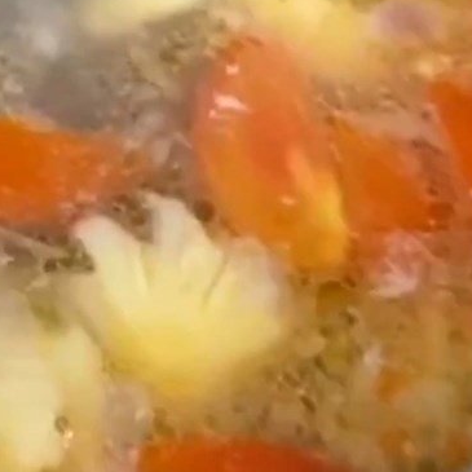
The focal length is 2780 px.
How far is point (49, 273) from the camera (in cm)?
44.7
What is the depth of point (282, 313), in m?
0.444
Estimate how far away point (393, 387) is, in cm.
43.8
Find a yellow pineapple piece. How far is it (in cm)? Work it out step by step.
Position in the image: (179, 301)
Endpoints: (75, 234), (279, 340)
Span in the image = √((279 − 75)² + (340 − 234)²) = 230 px
Physical span ≈ 3.6 cm
Distance = focal length × physical span / span in the image = 2780 × 3.6 / 230 = 43.5 cm
